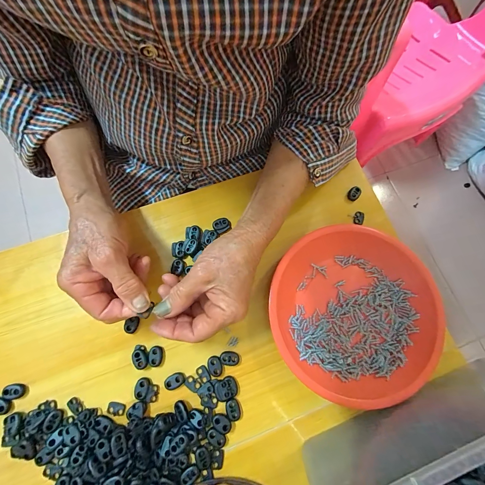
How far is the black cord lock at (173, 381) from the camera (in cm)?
29.0
